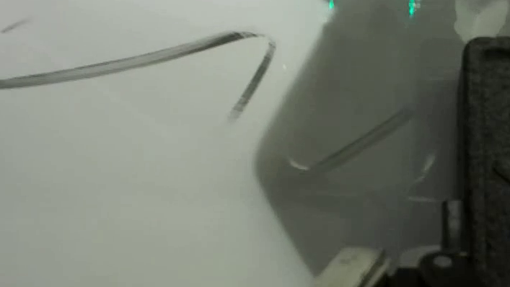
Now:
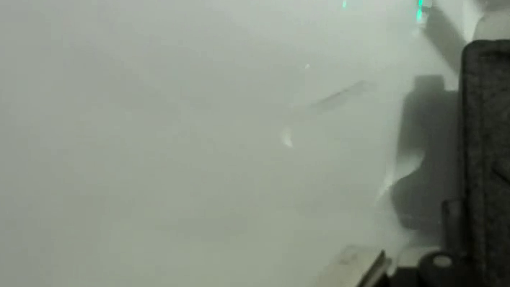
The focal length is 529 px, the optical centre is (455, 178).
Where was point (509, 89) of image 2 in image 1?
moved
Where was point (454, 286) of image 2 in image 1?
on the gripper
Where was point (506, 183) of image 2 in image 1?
moved
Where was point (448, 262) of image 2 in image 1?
on the gripper
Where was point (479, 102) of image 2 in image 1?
moved
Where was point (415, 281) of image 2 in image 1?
on the gripper
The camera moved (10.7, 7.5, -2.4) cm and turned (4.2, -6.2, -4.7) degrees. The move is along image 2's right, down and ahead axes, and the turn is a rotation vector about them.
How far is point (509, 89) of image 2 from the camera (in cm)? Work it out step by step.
Match in image 1: it moved, so can't triangulate
Estimated depth ≈ 16.7 cm
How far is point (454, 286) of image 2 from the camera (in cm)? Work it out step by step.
Match in image 1: it moves with the camera, so can't triangulate
Estimated depth ≈ 11.1 cm
